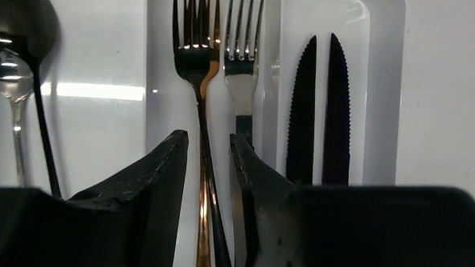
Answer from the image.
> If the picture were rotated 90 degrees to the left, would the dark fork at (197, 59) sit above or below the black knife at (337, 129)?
below
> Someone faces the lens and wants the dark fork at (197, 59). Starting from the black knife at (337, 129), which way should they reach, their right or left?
right
